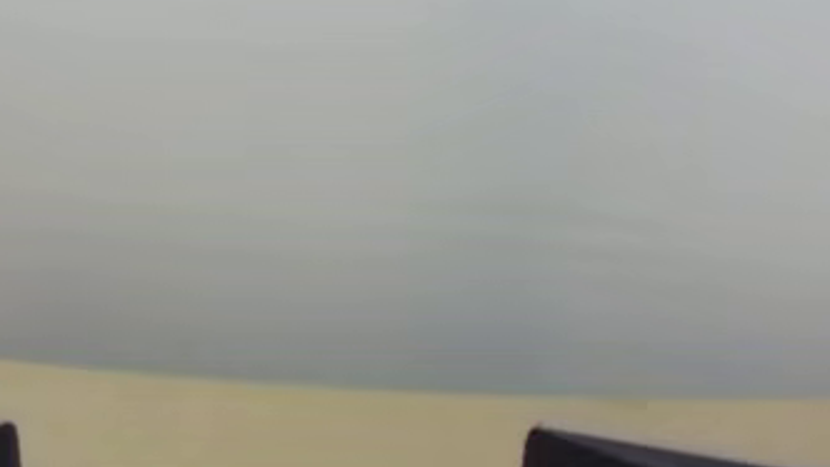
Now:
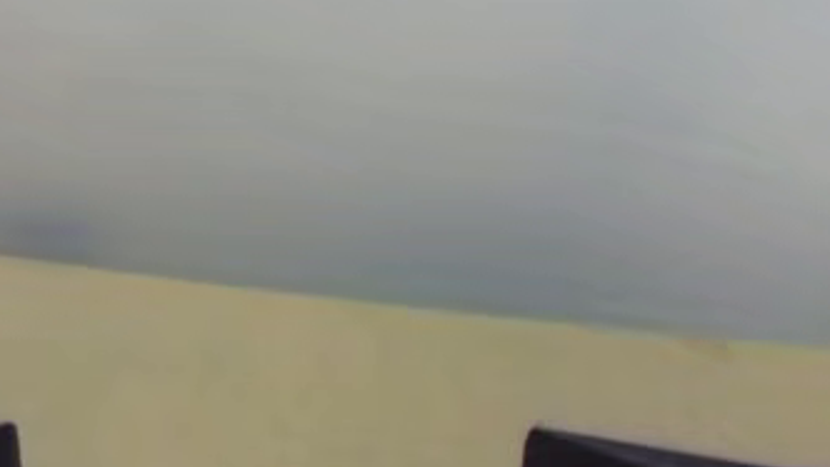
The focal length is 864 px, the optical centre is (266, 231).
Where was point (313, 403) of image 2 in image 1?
[232, 451]
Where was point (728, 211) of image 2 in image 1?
[632, 292]
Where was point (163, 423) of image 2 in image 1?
[75, 466]
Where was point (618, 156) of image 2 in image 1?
[516, 245]
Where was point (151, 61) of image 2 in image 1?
[57, 173]
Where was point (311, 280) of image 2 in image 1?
[221, 398]
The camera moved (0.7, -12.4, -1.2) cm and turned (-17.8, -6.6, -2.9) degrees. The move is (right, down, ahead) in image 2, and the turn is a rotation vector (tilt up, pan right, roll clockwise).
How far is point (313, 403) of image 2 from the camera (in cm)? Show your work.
In image 1: (232, 451)
Lens distortion: small
With the camera's turn undone = (232, 451) rotated by (17.8, 6.6, 2.9) degrees = (328, 178)
Parallax in y = 178 − 403 = -225 px
Pixels from centre = 178 − 231 = -53 px
Depth = (focal length × move down − pixels from centre × move ahead) / parallax = (864 × (-12.4) − (-53) × (-1.2)) / (-225) = (-10713.6 − 63.6) / (-225) = -10777.2 / (-225) = 47.9 cm
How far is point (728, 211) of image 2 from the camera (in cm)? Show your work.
In image 1: (632, 292)
Lens distortion: too large to triangulate
Estimated depth ≈ 66.6 cm
